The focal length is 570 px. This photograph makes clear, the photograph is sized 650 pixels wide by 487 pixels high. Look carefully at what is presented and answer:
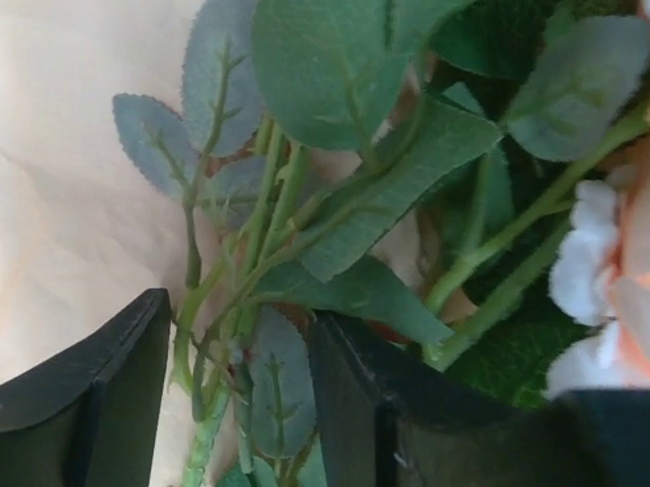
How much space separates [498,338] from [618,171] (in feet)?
0.132

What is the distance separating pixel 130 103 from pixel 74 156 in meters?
0.021

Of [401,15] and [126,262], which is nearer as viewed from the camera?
[401,15]

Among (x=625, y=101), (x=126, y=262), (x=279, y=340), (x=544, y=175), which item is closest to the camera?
(x=625, y=101)

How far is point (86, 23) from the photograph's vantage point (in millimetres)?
131

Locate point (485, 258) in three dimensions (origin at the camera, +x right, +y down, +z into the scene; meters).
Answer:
(0.029, 0.003, 0.112)

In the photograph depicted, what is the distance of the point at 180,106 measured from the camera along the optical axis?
137mm

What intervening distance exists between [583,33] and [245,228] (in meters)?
0.076

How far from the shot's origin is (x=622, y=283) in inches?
3.59

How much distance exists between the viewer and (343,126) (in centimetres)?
10.5

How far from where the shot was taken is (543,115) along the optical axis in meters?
0.091

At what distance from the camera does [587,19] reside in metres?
0.084

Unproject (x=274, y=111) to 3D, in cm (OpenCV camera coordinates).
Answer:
(-1.0, -2.5, 10.7)

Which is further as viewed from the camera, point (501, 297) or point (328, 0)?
point (501, 297)

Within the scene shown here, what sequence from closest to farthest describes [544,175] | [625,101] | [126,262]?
1. [625,101]
2. [544,175]
3. [126,262]

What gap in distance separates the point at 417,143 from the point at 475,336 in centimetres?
4.2

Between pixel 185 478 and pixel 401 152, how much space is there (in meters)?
0.110

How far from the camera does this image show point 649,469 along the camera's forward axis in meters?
0.034

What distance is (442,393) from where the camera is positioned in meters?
0.082

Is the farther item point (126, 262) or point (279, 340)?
point (126, 262)

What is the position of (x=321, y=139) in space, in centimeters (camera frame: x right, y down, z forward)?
(-0.1, -1.9, 10.8)

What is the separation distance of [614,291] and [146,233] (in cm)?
10.6

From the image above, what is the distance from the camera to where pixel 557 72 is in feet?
0.288
